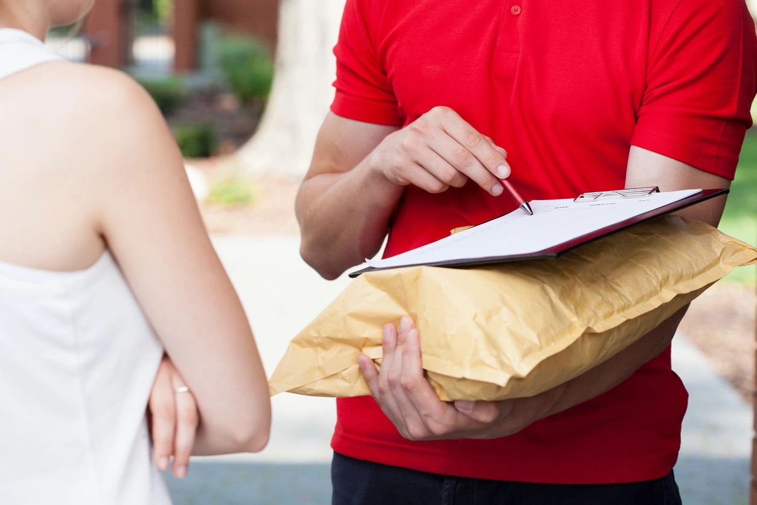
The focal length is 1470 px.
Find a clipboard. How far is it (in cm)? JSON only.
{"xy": [582, 238], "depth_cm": 121.7}
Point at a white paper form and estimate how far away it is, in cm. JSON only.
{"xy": [533, 228], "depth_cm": 133.2}
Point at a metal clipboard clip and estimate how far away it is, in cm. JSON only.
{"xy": [617, 194], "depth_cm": 140.9}
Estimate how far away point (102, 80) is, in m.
1.17
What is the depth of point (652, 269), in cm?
138.2
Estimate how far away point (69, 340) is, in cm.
118.4
